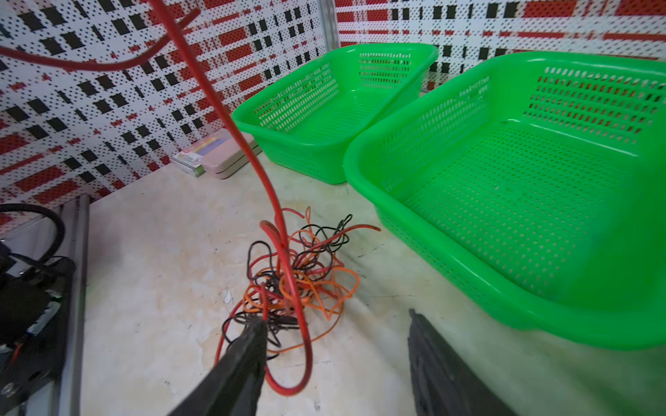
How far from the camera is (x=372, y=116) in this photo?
1.044 feet

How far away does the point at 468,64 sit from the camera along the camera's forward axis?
0.52m

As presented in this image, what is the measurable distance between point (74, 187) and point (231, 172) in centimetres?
36.6

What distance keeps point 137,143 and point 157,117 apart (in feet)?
0.24

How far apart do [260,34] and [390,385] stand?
739 millimetres

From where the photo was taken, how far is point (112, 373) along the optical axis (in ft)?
0.81

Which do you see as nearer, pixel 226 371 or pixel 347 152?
pixel 226 371

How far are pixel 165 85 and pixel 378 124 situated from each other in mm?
525

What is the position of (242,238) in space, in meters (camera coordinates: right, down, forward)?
(-0.137, 0.047, 0.344)

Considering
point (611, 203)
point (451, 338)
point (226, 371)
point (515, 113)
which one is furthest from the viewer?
point (515, 113)

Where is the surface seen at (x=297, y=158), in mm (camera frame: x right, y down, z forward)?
(-61, -69, 371)

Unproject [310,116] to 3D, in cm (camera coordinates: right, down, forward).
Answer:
(-5.7, -19.5, 55.0)

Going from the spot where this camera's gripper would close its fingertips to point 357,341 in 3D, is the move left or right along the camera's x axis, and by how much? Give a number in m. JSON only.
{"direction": "right", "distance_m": 0.021}

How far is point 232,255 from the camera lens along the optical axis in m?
0.33

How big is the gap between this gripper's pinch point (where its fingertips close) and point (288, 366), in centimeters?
16.4

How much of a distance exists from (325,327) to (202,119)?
595 millimetres

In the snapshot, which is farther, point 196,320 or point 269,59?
point 269,59

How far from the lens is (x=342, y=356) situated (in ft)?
0.72

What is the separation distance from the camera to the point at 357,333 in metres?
0.23

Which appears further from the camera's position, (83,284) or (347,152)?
(83,284)

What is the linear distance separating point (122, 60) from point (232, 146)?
0.896ft

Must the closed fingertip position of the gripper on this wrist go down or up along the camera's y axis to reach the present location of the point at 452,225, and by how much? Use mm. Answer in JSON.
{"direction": "up", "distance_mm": 27}

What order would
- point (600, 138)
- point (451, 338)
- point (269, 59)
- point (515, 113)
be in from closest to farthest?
1. point (451, 338)
2. point (600, 138)
3. point (515, 113)
4. point (269, 59)

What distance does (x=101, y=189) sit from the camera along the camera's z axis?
534 mm

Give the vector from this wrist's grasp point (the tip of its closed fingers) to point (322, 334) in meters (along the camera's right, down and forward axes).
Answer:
(-0.014, 0.072, 0.140)

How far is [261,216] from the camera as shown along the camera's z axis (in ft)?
1.21

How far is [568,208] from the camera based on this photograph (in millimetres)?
275
